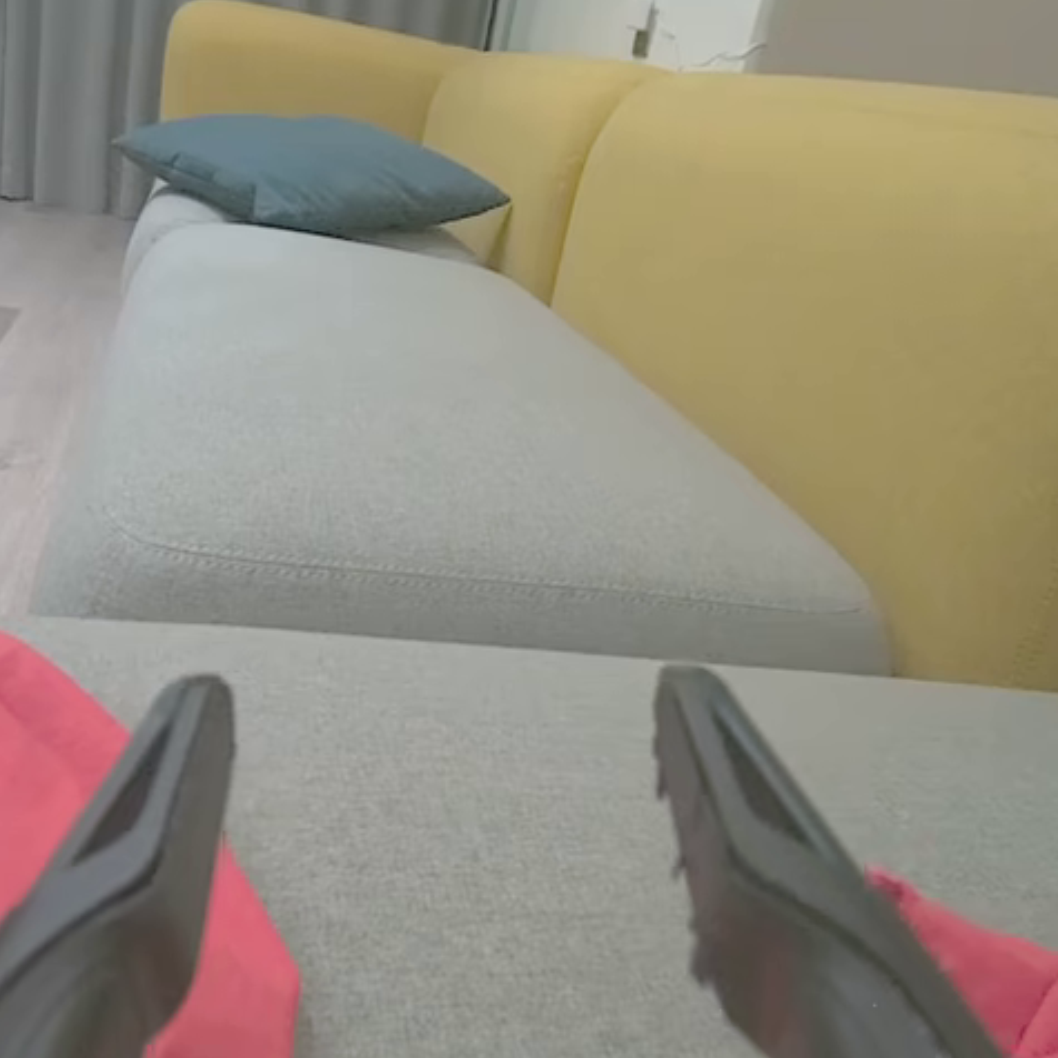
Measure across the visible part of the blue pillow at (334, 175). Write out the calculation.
True size: about 53.9 cm
Edges: (149, 170), (483, 180)
Size in the image = sqrt((483 - 149)^2 + (180 - 170)^2) = 334 px
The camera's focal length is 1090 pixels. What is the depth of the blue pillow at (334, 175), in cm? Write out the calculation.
Distance from the camera = focal length * true size / size in the image = 1090 * 53.9 / 334 = 175.9 cm
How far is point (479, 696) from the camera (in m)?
0.446
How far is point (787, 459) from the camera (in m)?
0.968
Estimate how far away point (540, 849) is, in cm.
34.6
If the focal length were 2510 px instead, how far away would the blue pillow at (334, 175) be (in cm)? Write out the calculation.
Distance from the camera = focal length * true size / size in the image = 2510 * 53.9 / 334 = 405.1 cm
